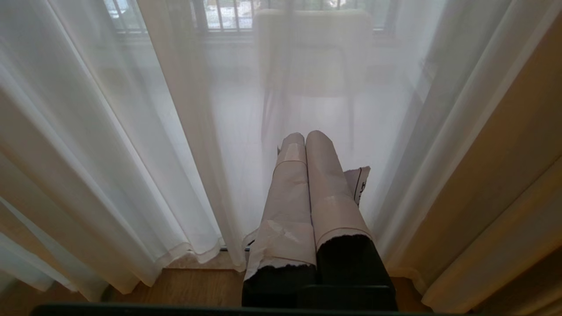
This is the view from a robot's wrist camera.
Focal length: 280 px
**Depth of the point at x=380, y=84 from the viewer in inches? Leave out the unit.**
26.9

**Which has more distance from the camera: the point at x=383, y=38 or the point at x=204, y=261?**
point at x=204, y=261

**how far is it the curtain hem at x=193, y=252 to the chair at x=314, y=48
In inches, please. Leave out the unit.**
38.4

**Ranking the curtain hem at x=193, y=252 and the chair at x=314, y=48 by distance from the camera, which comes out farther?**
curtain hem

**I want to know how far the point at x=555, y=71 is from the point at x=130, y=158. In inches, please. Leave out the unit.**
37.7

